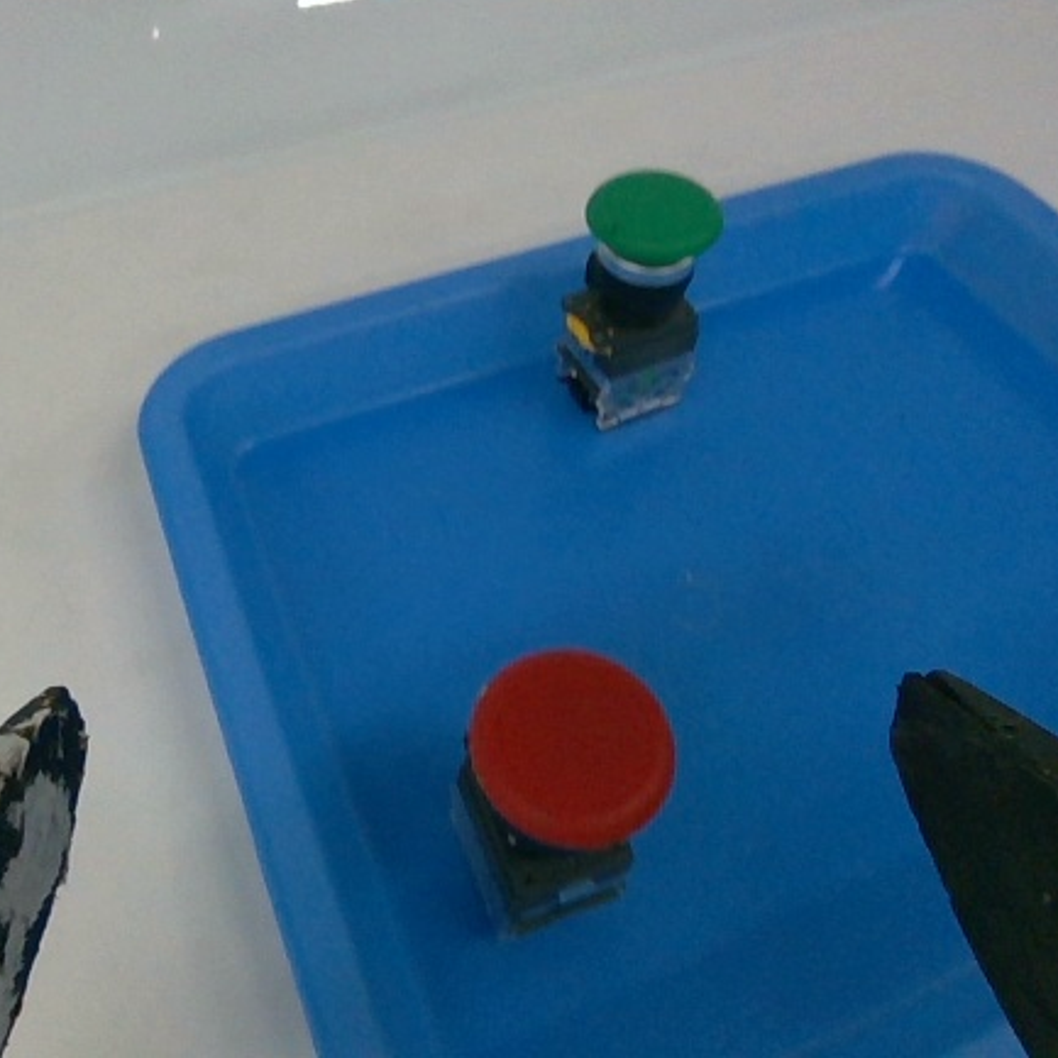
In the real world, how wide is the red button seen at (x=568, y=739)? 3.8 centimeters
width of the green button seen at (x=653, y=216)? 3.8 centimeters
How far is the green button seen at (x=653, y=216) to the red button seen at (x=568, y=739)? 15.9 centimeters
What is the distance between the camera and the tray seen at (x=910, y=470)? 31.9 centimeters
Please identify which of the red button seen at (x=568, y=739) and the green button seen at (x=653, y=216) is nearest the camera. the red button
